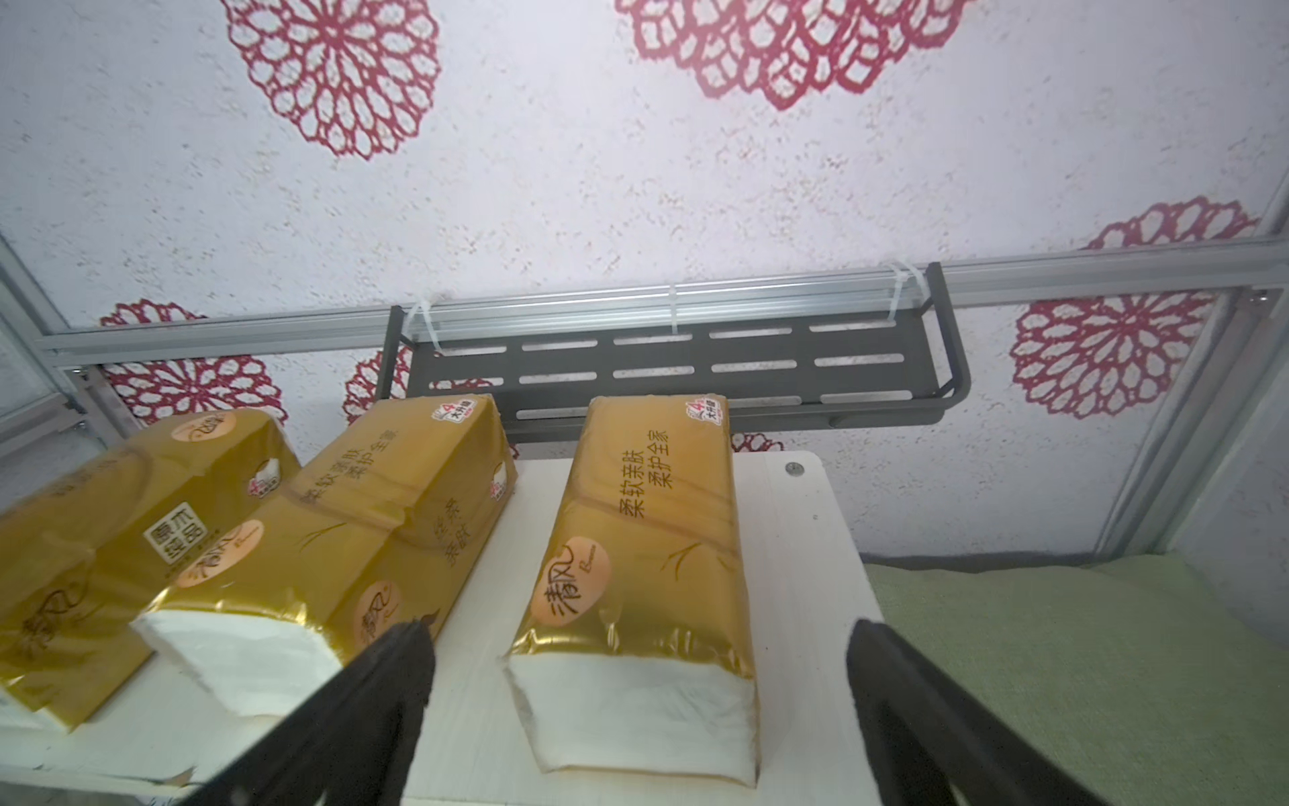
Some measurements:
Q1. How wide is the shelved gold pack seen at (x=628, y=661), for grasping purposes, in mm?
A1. Roughly 75 millimetres.

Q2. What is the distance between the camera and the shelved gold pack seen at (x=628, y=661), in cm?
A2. 13.9 centimetres or so.

